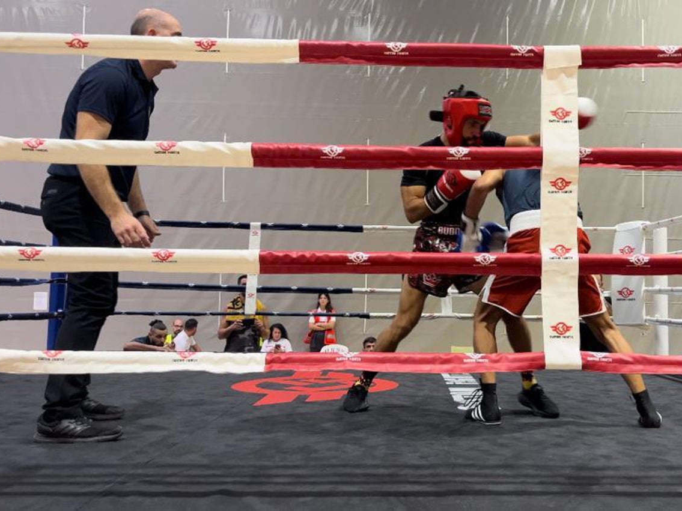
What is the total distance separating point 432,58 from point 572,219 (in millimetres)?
519

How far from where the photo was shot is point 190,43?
125 centimetres

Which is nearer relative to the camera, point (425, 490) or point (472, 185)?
point (425, 490)

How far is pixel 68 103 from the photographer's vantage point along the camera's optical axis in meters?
1.58

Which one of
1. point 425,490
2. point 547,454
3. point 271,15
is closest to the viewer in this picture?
point 425,490

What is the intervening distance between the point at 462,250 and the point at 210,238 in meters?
3.78

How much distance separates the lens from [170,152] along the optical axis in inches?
48.7

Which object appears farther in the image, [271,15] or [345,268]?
[271,15]

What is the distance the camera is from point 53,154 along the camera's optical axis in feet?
3.98

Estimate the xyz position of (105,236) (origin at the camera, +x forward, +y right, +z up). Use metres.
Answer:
(1.63, -0.73, 0.06)

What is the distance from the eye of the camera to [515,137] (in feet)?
5.75

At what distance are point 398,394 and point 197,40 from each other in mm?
1598

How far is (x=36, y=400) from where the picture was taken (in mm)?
2060

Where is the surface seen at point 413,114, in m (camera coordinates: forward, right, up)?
(5.43, 0.74, 1.45)

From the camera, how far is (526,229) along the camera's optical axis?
74.8 inches

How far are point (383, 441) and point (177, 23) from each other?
1.38m

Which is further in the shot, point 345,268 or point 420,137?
point 420,137

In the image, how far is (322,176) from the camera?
535 cm

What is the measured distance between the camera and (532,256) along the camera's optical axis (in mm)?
1260

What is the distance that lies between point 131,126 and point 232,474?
1078mm

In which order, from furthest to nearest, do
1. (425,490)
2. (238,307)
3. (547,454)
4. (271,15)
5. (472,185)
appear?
(271,15) → (238,307) → (472,185) → (547,454) → (425,490)

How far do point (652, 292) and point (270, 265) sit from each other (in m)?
2.99

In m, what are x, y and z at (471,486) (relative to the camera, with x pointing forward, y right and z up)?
(1.13, 0.28, -0.49)
